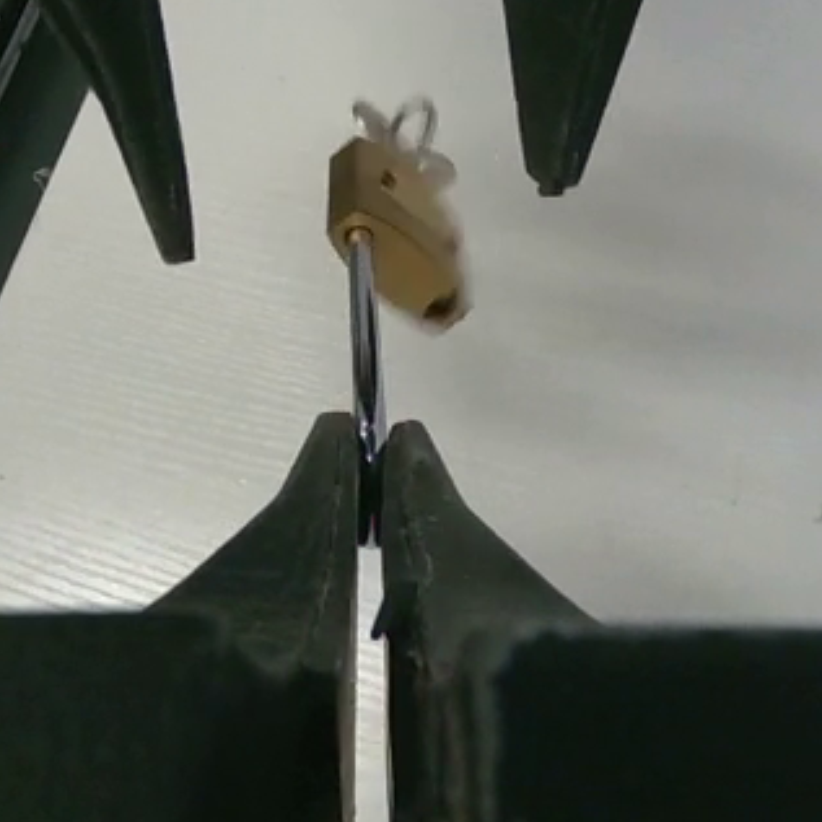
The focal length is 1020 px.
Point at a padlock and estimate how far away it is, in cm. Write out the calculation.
Location: (385, 198)
Opposite edges: (333, 159), (465, 298)
Size in the image = √((465 - 333)² + (298 - 159)²) = 192 px
Actual size ≈ 3.5 cm
Depth = focal length · actual size / size in the image = 1020 · 3.5 / 192 = 18.6 cm
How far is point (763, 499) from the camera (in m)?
0.292
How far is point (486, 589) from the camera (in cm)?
8.6
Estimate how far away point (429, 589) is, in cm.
8.6
